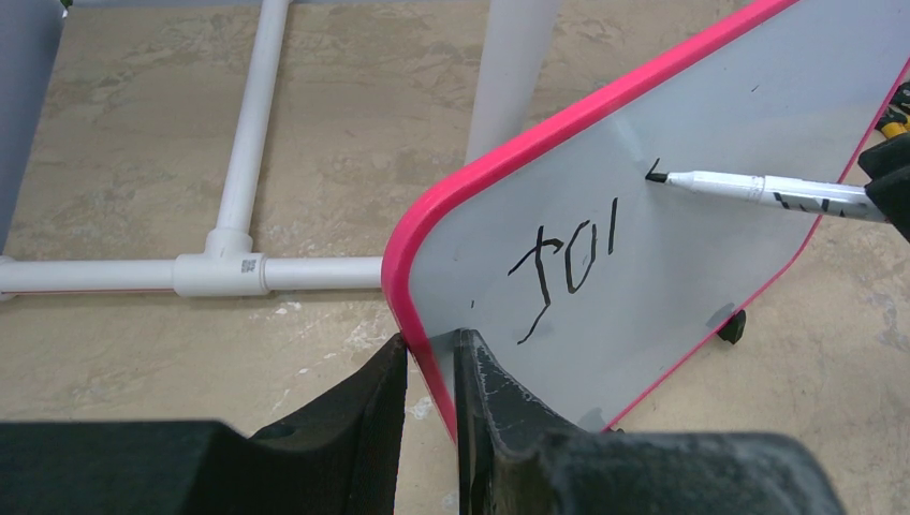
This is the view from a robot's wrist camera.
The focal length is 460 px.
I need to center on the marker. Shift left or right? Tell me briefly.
Going by the photo, right.
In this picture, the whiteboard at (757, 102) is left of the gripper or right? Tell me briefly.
Right, judging by the image.
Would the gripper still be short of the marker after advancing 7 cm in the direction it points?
No.
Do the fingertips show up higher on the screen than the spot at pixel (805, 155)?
No.
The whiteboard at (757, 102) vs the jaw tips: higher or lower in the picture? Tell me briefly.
In the picture, the whiteboard at (757, 102) appears higher than the jaw tips.
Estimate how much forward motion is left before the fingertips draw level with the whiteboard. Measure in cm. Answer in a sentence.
I'd say 8.1 cm.
